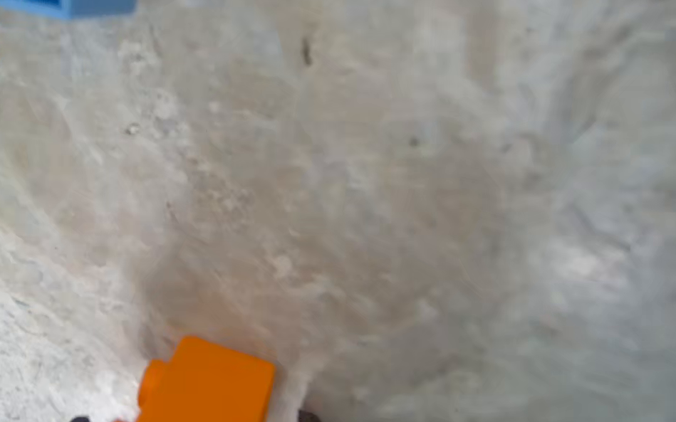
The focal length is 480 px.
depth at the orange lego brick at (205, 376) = 4 in
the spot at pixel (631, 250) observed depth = 3 in
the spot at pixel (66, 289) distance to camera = 4 in
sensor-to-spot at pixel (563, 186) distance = 3 in
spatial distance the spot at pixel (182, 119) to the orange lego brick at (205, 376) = 2 in
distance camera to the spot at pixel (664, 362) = 4 in
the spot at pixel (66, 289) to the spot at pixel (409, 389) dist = 3 in
